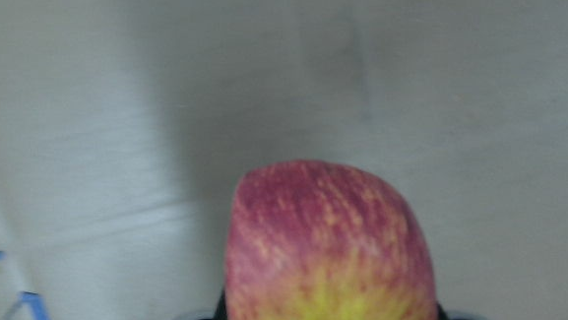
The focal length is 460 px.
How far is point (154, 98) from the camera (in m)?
0.272
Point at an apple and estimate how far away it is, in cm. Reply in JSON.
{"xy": [330, 295], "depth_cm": 10.3}
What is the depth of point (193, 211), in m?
0.289
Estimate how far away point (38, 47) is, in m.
0.265
